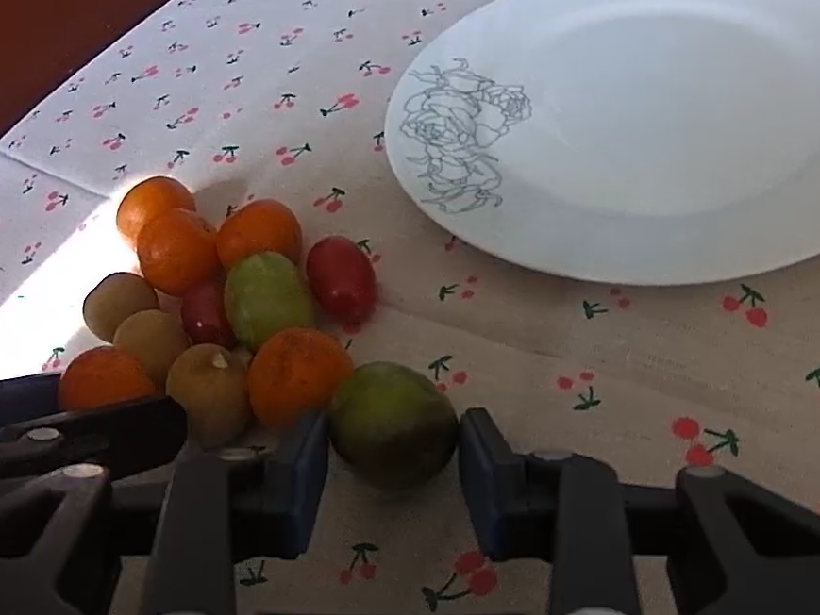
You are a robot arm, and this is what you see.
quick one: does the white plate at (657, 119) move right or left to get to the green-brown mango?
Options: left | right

left

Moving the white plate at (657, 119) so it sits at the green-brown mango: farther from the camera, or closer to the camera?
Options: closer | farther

closer

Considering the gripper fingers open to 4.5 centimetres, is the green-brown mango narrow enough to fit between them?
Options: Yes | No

Yes

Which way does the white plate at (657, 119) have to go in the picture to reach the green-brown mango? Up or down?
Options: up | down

down

